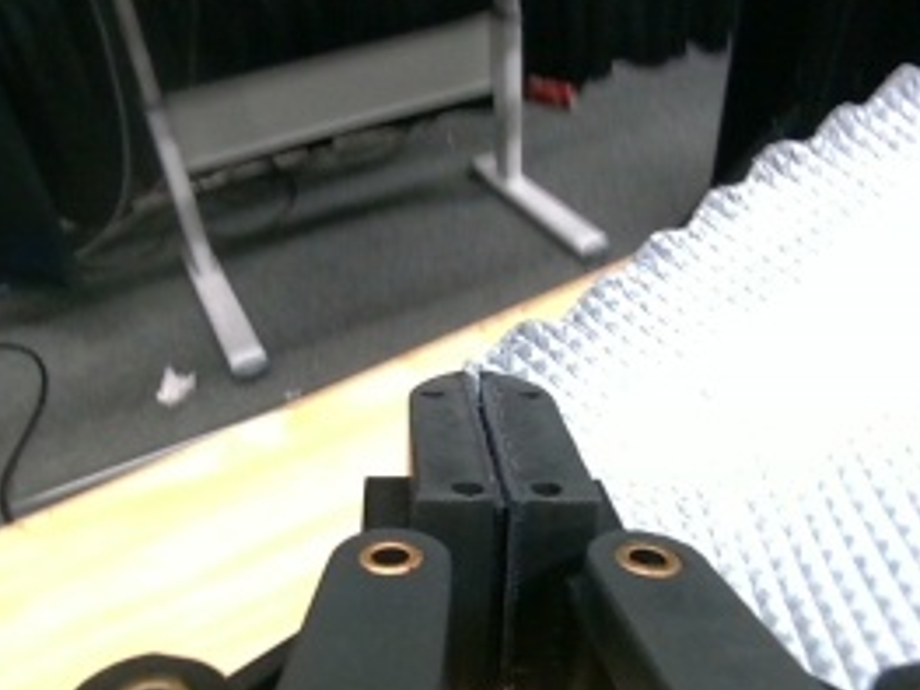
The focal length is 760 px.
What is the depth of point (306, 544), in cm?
33.3
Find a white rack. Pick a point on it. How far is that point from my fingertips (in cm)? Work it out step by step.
Where the fingertips would meet: pixel (464, 447), depth: about 11.4 cm
White rack: pixel (267, 110), depth: about 148.3 cm
Ahead = object depth - fingertip depth = 148.3 - 11.4 = 136.9 cm
Right of the fingertips: about -26.8 cm
Down from the fingertips: about -56.7 cm
Total distance = sqrt(ahead^2 + right^2 + down^2) = sqrt(136.9^2 + (-26.8)^2 + (-56.7)^2) = 150.6 cm
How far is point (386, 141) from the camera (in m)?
2.016
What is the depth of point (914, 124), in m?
0.178
